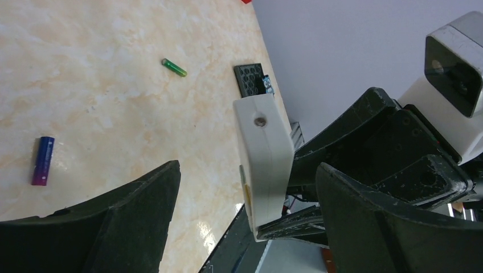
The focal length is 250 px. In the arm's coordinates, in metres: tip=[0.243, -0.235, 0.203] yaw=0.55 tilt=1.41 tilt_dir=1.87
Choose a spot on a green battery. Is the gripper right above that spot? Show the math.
Green battery: at (166, 62)
Where the gripper would land: (87, 195)
Gap right in the image ≈ 0.058 m
Gap up in the image ≈ 0.199 m
Image right, in the arm's axes = (cos(yaw), sin(yaw)) = (cos(0.55), sin(0.55)) = (0.853, 0.523)
Image up, in the arm's axes = (-sin(yaw), cos(yaw)) = (-0.523, 0.853)
Move = gap right · image right + gap up · image up = 0.058 · (0.853, 0.523) + 0.199 · (-0.523, 0.853) = (-0.055, 0.200) m
New position = tip + move = (0.243, -0.235) + (-0.055, 0.200) = (0.188, -0.035) m
Length of the move = √((-0.055)² + 0.200²) = 0.207 m
Lined up (within 0.02 m)? 0.207 ≥ 0.02, so no
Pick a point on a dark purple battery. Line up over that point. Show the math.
Dark purple battery: at (45, 145)
Where the gripper would land: (87, 195)
Gap right in the image ≈ -0.050 m
Gap up in the image ≈ 0.035 m
Image right, in the arm's axes = (cos(yaw), sin(yaw)) = (cos(0.55), sin(0.55)) = (0.853, 0.523)
Image up, in the arm's axes = (-sin(yaw), cos(yaw)) = (-0.523, 0.853)
Move = gap right · image right + gap up · image up = -0.050 · (0.853, 0.523) + 0.035 · (-0.523, 0.853) = (-0.061, 0.004) m
New position = tip + move = (0.243, -0.235) + (-0.061, 0.004) = (0.182, -0.231) m
Length of the move = √((-0.061)² + 0.004²) = 0.061 m
Already lined up (within 0.02 m)? 0.061 ≥ 0.02, so no
